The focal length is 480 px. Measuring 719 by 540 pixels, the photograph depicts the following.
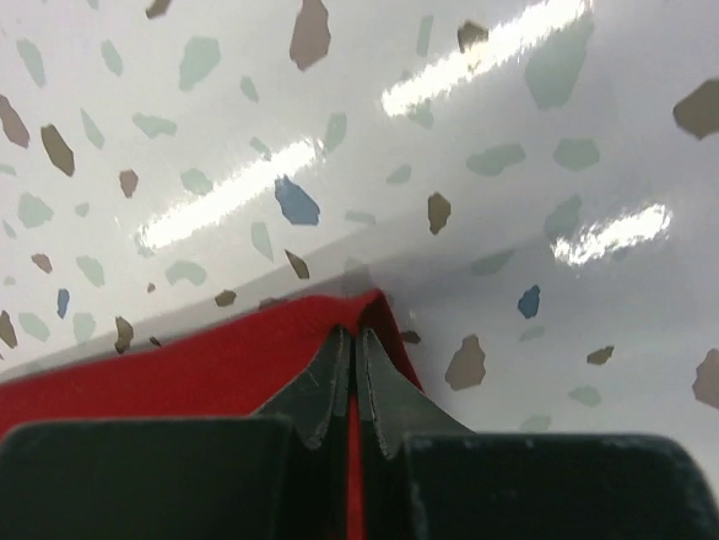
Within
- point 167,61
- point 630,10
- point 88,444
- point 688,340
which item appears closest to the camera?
point 88,444

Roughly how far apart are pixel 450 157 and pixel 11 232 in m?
0.195

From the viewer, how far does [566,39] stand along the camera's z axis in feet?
0.419

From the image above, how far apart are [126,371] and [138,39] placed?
0.422ft

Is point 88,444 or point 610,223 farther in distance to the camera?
point 610,223

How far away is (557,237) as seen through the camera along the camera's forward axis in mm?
144

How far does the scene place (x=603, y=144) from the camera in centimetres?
13.3

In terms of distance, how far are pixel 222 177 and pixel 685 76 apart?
0.141 meters

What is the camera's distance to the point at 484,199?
14.7 cm

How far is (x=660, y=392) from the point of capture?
149 mm

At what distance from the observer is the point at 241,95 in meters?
0.160

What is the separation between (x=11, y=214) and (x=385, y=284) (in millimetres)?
169

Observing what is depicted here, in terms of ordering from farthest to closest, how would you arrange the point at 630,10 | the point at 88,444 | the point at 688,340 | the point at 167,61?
1. the point at 167,61
2. the point at 688,340
3. the point at 630,10
4. the point at 88,444

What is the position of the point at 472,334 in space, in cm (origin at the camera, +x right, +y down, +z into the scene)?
(3.8, 2.2, 16.2)

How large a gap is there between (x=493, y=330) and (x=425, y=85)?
0.263 ft

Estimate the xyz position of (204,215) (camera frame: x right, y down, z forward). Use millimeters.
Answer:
(-57, -20, 179)

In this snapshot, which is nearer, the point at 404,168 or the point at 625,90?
the point at 625,90

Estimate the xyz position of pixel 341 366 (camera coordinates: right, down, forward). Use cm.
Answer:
(-0.4, 2.2, 10.9)

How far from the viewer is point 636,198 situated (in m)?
0.134

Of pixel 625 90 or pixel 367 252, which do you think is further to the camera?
pixel 367 252

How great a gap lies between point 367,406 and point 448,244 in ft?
0.263

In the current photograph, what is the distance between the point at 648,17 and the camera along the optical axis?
0.121m

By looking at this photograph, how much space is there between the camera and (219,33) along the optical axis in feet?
0.510
